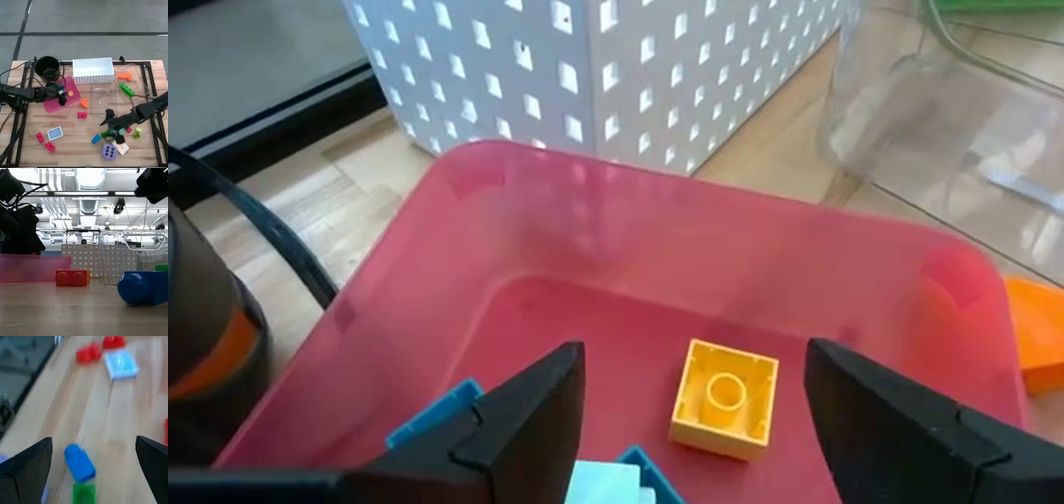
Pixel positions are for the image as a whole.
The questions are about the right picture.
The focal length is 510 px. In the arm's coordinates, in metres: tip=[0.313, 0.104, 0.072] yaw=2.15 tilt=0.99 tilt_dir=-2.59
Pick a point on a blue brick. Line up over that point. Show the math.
Blue brick: pixel (616, 487)
Where the gripper would land: (671, 472)
Offset right in the picture: about -0.018 m
Offset up in the picture: about -0.020 m
Picture right, in the arm's axes = (cos(yaw), sin(yaw)) = (cos(2.15), sin(2.15)) = (-0.547, 0.837)
Picture up, in the arm's axes = (-sin(yaw), cos(yaw)) = (-0.837, -0.547)
Move = offset right * picture right + offset up * picture up = -0.018 * (-0.547, 0.837) + (-0.020) * (-0.837, -0.547) = (0.027, -0.004) m
Target = tip + move = (0.313, 0.104) + (0.027, -0.004) = (0.340, 0.100) m
Distance to move = sqrt(0.027^2 + (-0.004)^2) = 0.027 m
Lined up already (within 0.02 m)? 0.027 >= 0.02, so no
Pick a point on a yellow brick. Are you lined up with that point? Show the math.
Yellow brick: pixel (725, 399)
Where the gripper would land: (671, 472)
Offset right in the picture: about 0.018 m
Offset up in the picture: about 0.020 m
Picture right, in the arm's axes = (cos(yaw), sin(yaw)) = (cos(2.15), sin(2.15)) = (-0.547, 0.837)
Picture up, in the arm's axes = (-sin(yaw), cos(yaw)) = (-0.837, -0.547)
Move = offset right * picture right + offset up * picture up = 0.018 * (-0.547, 0.837) + 0.020 * (-0.837, -0.547) = (-0.027, 0.004) m
Target = tip + move = (0.313, 0.104) + (-0.027, 0.004) = (0.286, 0.108) m
Distance to move = sqrt((-0.027)^2 + 0.004^2) = 0.027 m
Lined up (within 0.02 m)? 0.027 >= 0.02, so no
